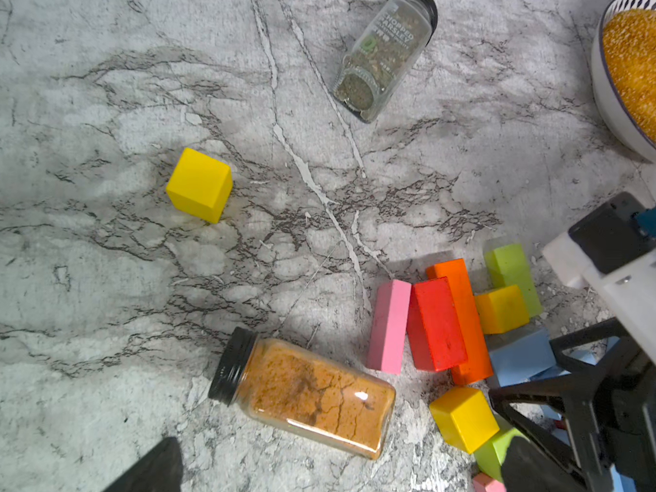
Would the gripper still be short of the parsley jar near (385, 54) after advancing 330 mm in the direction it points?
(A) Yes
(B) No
B
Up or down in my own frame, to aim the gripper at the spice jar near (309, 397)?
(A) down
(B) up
A
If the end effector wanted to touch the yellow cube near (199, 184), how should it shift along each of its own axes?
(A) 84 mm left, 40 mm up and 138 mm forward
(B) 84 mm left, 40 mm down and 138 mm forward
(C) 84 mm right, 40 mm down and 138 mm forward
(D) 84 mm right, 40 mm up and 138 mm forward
A
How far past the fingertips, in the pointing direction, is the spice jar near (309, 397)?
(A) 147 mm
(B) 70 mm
B
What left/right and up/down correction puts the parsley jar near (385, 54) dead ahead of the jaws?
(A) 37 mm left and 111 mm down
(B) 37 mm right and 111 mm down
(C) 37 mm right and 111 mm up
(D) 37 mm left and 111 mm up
C
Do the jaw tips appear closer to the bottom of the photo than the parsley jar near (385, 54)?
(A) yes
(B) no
A
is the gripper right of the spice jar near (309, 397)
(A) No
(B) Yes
B
